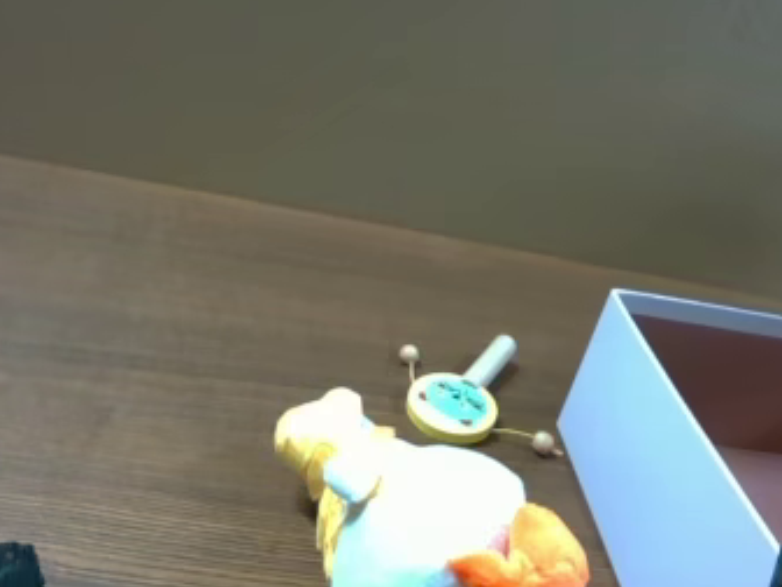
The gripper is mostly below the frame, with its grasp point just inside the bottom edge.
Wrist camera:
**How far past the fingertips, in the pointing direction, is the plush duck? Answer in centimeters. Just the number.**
10.9

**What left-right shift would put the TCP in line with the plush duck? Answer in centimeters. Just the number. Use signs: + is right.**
1.2

